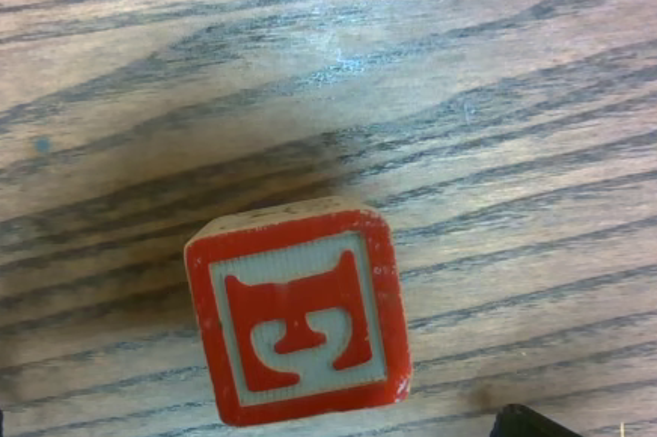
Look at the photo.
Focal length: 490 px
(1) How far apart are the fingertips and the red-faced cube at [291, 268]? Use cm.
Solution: 4.1
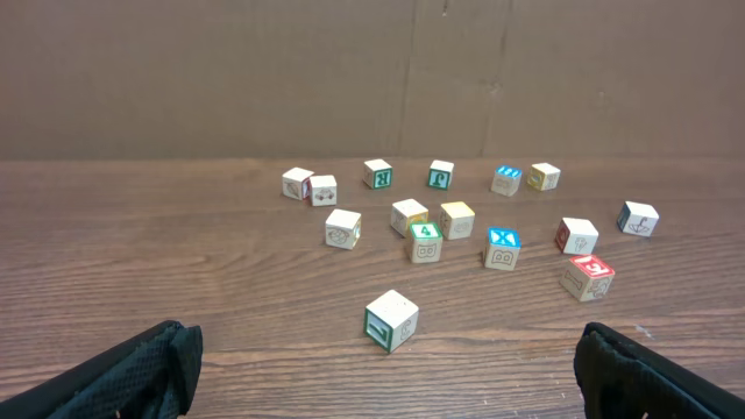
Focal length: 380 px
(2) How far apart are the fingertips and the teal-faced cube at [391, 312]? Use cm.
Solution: 20.1
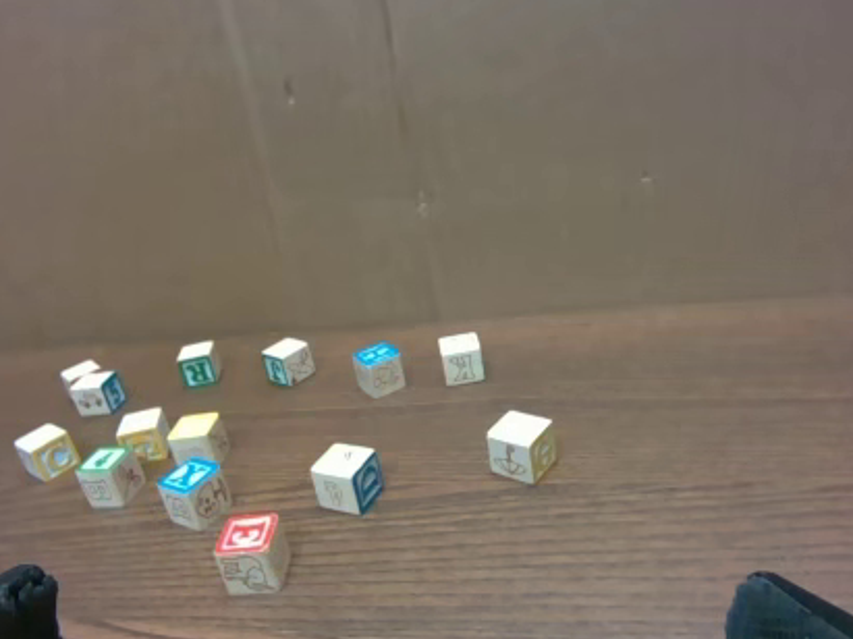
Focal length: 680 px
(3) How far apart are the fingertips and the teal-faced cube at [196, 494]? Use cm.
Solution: 34.6
